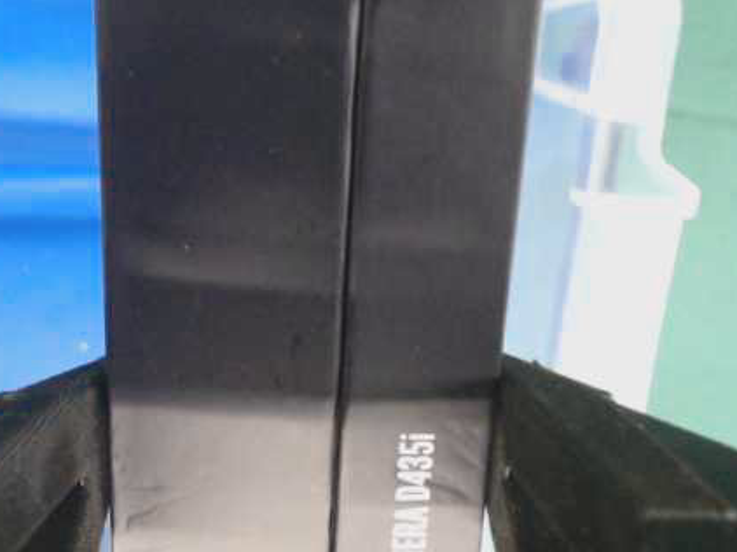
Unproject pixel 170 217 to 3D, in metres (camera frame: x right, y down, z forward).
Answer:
(-0.024, -0.007, 0.135)

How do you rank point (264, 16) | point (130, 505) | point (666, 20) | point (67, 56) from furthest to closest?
point (67, 56) > point (666, 20) > point (130, 505) > point (264, 16)

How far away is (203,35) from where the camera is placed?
0.128 metres

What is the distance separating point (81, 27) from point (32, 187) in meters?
0.058

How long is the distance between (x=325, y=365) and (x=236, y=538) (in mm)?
28

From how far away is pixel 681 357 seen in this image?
1.423ft

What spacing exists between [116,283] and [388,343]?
0.035 m

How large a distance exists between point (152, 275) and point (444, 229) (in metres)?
0.036

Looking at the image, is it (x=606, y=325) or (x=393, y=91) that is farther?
(x=606, y=325)

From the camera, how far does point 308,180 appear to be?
0.135m

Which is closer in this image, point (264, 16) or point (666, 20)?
point (264, 16)

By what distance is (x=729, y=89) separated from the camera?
0.415 m

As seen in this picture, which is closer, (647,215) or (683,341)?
(647,215)

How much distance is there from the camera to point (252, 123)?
132mm

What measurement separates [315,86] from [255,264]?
0.074 ft

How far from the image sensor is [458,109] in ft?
0.439

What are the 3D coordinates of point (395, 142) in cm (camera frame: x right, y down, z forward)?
(0.3, -1.6, 13.4)

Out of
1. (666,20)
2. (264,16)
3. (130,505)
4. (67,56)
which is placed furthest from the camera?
(67,56)

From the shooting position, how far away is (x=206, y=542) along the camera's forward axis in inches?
5.91

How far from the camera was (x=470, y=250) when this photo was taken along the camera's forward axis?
0.140 meters

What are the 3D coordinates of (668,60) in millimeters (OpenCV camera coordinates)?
(64, -46, 251)

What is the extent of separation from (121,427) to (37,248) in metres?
0.269

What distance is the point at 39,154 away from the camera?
391 mm
